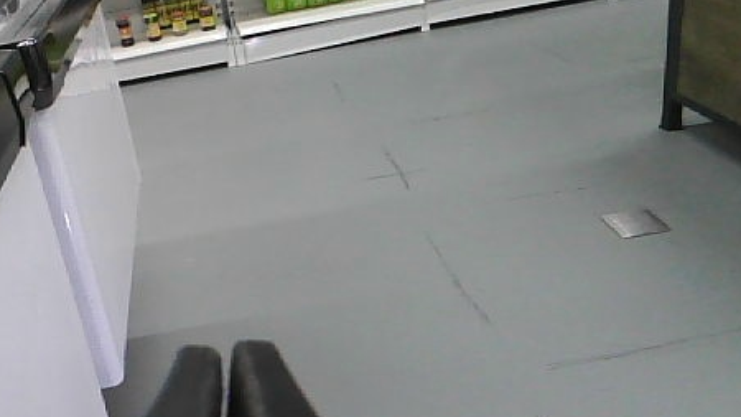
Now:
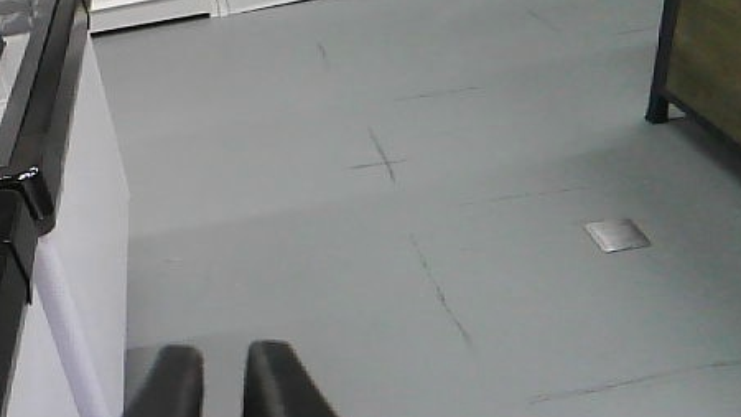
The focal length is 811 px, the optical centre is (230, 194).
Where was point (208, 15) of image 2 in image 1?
[226, 64]
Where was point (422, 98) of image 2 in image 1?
[435, 120]
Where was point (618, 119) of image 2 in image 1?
[632, 129]
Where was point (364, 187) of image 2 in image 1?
[378, 194]
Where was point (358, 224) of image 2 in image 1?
[371, 225]
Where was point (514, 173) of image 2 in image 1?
[529, 177]
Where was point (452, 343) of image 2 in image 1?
[467, 320]
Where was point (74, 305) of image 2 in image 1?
[72, 196]
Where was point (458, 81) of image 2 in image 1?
[471, 105]
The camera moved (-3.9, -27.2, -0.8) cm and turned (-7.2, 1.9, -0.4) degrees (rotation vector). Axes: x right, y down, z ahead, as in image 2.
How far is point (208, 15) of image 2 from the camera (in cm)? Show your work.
In image 1: (226, 64)
Lens distortion: small
Without the rotation = (226, 64) rotated by (7.2, -1.9, 0.4) degrees = (200, -44)
Parallax in y = -44 - 15 = -59 px
Pixels from centre = -44 - 194 = -238 px
Depth = (focal length × move down - pixels from centre × move ahead) / parallax = (811 × (-27.2) - (-238) × (-0.8)) / (-59) = (-22059.2 - 190.4) / (-59) = -22249.6 / (-59) = 377.1 cm
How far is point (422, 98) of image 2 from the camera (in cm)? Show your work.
In image 1: (435, 120)
Lens distortion: small
Without the rotation = (435, 120) rotated by (7.2, -1.9, 0.4) degrees = (411, 18)
Parallax in y = 18 - 98 = -80 px
Pixels from centre = 18 - 194 = -176 px
Depth = (focal length × move down - pixels from centre × move ahead) / parallax = (811 × (-27.2) - (-176) × (-0.8)) / (-80) = (-22059.2 - 140.8) / (-80) = -22200 / (-80) = 277.5 cm
